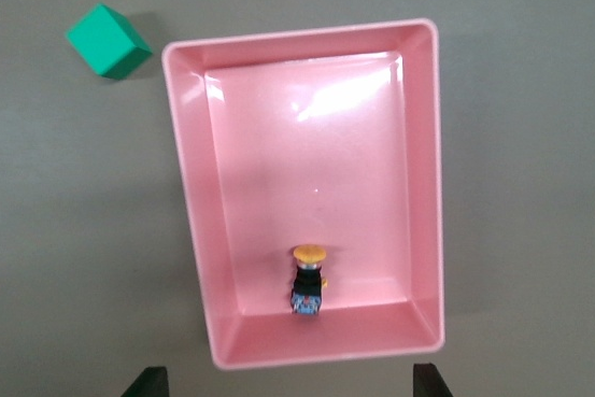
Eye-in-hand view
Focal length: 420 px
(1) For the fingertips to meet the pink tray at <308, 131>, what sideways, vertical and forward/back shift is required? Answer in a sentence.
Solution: To bring the fingertips to the pink tray at <308, 131>, the gripper must move 0.2 centimeters to the right, 12.3 centimeters up and 32.5 centimeters forward.
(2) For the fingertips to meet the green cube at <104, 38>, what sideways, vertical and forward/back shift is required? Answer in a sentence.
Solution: To bring the fingertips to the green cube at <104, 38>, the gripper must move 19.5 centimeters to the left, 20.8 centimeters up and 26.5 centimeters forward.
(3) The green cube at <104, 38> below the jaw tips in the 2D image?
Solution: No.
